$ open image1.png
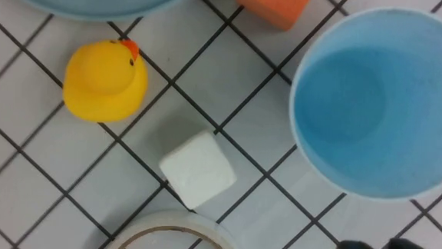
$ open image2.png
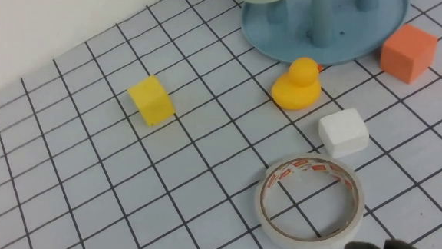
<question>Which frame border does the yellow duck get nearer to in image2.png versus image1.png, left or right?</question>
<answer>right</answer>
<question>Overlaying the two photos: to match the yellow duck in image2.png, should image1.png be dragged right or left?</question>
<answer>right</answer>
